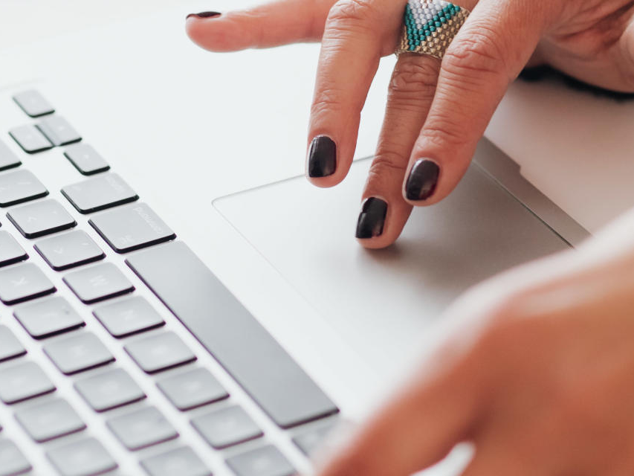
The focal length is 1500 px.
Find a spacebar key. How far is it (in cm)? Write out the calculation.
Position in the image: (232, 335)
Edges: (148, 249), (314, 419)
Size in pixels = √((314 − 148)² + (419 − 249)²) = 238 px
Physical size ≈ 6.7 cm
Distance = focal length × physical size ÷ size in pixels = 1500 × 6.7 ÷ 238 = 42.2 cm
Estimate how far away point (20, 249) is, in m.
0.440
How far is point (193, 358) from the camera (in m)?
0.411
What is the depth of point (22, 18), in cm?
61.9
